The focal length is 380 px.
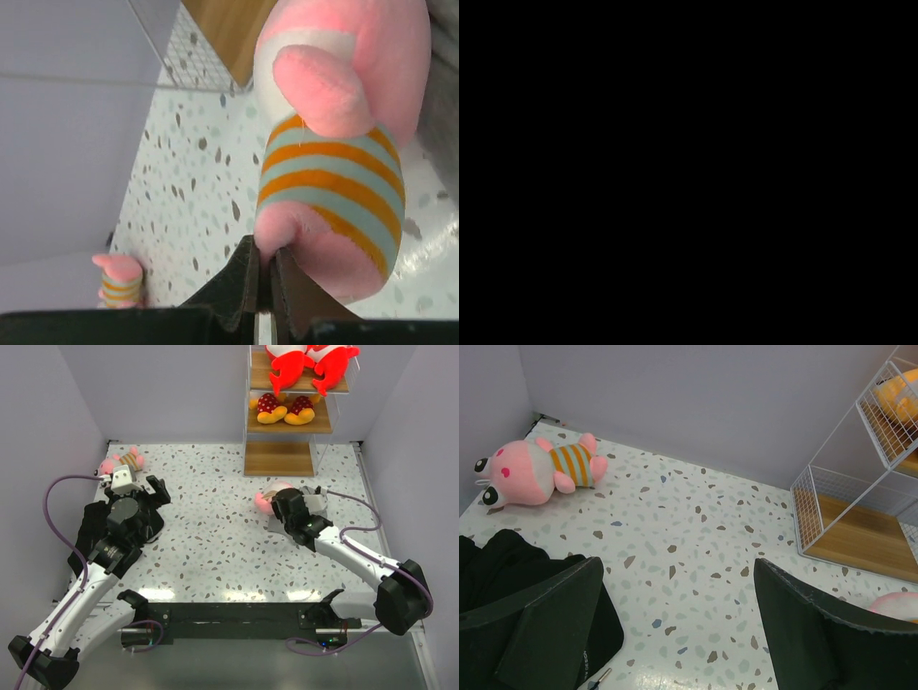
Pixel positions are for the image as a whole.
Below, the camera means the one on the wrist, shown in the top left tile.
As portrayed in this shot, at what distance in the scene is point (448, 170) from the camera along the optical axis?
0.762 ft

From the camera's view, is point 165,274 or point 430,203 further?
point 165,274

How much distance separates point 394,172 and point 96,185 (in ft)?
2.185

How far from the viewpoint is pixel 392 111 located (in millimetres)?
168

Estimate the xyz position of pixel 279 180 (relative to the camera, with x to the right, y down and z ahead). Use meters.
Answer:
(0.019, 0.003, 0.147)

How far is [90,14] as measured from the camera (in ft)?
1.612

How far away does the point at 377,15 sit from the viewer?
0.515 feet

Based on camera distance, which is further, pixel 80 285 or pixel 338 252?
pixel 80 285

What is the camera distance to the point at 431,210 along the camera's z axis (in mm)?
249

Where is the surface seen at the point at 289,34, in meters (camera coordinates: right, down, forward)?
(0.026, -0.059, 0.167)

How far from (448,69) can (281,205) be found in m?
0.166

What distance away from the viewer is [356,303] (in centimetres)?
30.6

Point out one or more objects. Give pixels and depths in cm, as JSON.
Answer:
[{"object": "pink toy", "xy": [339, 184], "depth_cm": 13.7}]

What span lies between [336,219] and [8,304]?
0.829 meters

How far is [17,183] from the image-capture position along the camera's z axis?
652mm

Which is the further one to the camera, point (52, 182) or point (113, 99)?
point (52, 182)

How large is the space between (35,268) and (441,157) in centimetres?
84.5

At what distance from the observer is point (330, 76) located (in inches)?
5.58
